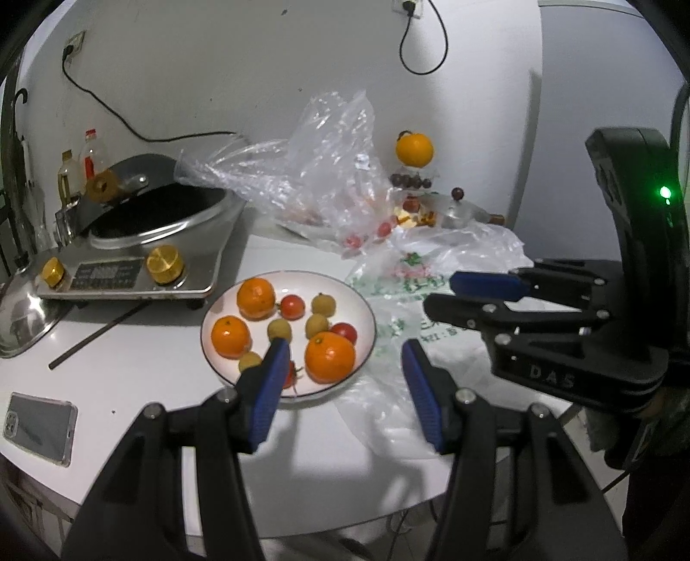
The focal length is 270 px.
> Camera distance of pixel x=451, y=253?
38.4 centimeters
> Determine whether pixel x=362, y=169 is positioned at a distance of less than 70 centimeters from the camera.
yes
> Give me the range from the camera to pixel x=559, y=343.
7.4 centimeters
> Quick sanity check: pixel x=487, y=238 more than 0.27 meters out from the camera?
yes
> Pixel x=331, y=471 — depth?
16.3 centimeters
